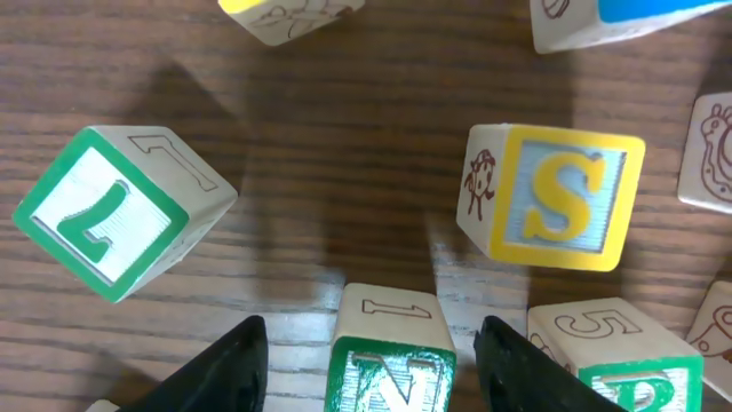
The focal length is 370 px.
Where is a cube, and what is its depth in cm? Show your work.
Pixel: (392, 356)
Edge pixels: (333, 346), (455, 362)
Apparent span = √((455 - 333)² + (362 - 346)²) = 123 px
True span ≈ 2.9 cm
Depth = focal length × true span / apparent span = 370 × 2.9 / 123 = 8.7 cm
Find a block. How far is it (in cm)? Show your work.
Pixel: (128, 199)
Edge pixels: (65, 266), (181, 140)
Apparent span = √((181 - 65)² + (266 - 140)²) = 171 px
True span ≈ 4.0 cm
Depth = focal length × true span / apparent span = 370 × 4.0 / 171 = 8.7 cm
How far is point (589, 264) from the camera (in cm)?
8.2
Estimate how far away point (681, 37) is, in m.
0.10
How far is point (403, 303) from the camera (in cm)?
10.6
